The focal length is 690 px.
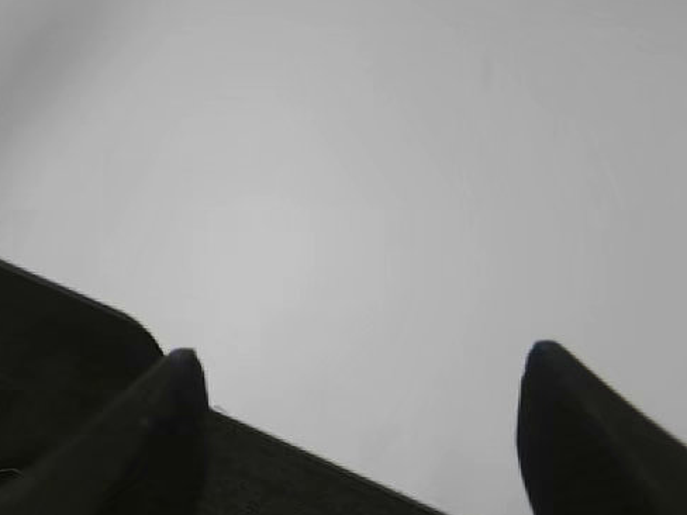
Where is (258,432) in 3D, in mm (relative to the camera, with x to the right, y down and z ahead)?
(-39, 80, 318)

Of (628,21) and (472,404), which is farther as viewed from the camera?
(628,21)

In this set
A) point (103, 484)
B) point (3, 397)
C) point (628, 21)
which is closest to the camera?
point (103, 484)

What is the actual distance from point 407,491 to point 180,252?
6.15 inches

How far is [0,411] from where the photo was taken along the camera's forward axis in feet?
3.179

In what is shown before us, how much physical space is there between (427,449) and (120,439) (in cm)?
23.7

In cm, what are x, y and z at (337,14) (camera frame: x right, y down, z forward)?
(-0.4, -14.3, 40.6)

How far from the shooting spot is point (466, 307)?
33.4cm

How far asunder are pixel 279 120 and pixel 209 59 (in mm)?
56

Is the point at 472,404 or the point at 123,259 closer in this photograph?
the point at 472,404

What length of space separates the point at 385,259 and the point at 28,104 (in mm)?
208

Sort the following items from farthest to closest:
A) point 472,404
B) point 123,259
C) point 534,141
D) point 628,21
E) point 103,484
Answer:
point 628,21, point 534,141, point 123,259, point 472,404, point 103,484

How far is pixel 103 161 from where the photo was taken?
36.4cm

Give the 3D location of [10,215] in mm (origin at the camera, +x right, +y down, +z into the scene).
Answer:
(-164, -21, 352)

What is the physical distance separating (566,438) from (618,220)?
284 mm

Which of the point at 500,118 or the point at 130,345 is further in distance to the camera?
the point at 130,345

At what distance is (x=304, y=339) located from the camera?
0.327 meters

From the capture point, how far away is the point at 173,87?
38.4cm

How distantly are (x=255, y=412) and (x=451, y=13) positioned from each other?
25.6 centimetres

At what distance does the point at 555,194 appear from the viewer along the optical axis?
1.180ft

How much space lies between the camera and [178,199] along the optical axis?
35.6cm

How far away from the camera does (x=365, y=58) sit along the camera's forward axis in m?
0.394

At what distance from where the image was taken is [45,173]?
0.361m
